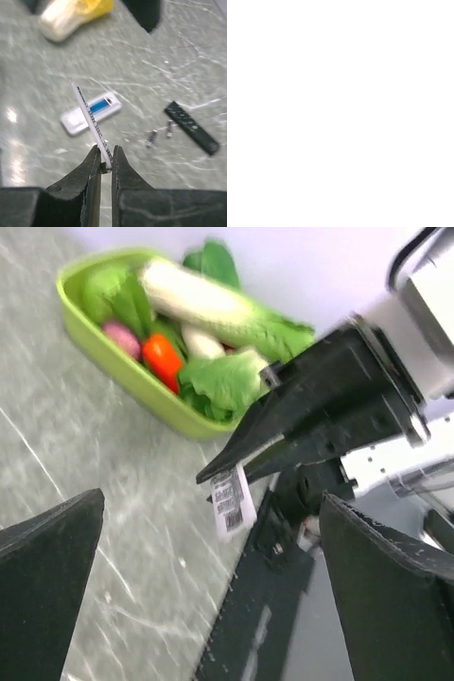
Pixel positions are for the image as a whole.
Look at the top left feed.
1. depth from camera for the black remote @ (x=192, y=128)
0.475 metres
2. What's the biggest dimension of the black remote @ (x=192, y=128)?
0.151 metres
